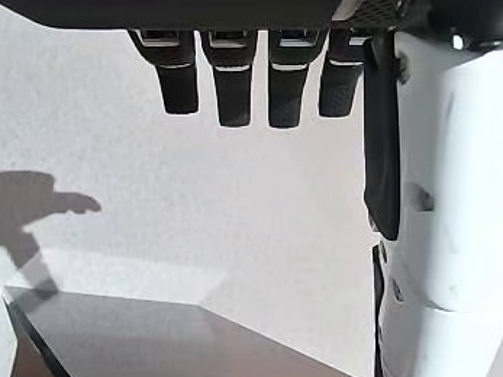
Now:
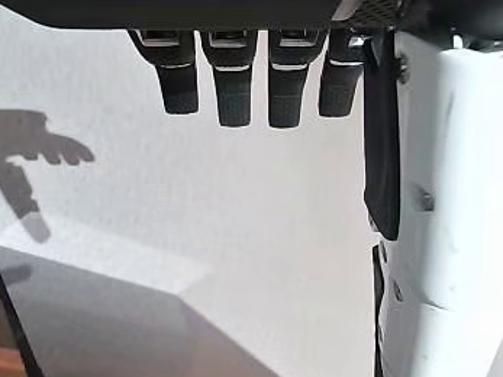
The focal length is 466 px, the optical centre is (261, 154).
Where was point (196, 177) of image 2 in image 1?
[196, 188]
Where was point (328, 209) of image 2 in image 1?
[331, 196]
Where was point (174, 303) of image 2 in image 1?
[196, 312]
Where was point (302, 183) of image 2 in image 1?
[301, 175]
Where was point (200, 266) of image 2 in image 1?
[217, 272]
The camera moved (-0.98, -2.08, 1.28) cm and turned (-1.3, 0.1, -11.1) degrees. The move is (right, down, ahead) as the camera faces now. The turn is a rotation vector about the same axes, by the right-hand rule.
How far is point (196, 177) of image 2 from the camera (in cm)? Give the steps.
Same point in image 1: (196, 188)
Lens distortion: small
With the camera's turn undone = (196, 188) rotated by (1.3, -0.1, 11.1) degrees = (191, 164)
Parallax in y = 164 − 177 = -13 px
Pixels from centre = 164 − 154 = 10 px
Depth = (focal length × move down − pixels from centre × move ahead) / parallax = (466 × (-2.08) − 10 × 1.28) / (-13) = (-969.28 − 12.8) / (-13) = -982.08 / (-13) = 75.5 cm
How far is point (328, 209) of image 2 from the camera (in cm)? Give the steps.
Same point in image 1: (331, 196)
Lens distortion: small
With the camera's turn undone = (331, 196) rotated by (1.3, -0.1, 11.1) degrees = (322, 198)
Parallax in y = 198 − 209 = -11 px
Pixels from centre = 198 − 154 = 44 px
Depth = (focal length × move down − pixels from centre × move ahead) / parallax = (466 × (-2.08) − 44 × 1.28) / (-11) = (-969.28 − 56.32) / (-11) = -1025.6 / (-11) = 93.2 cm
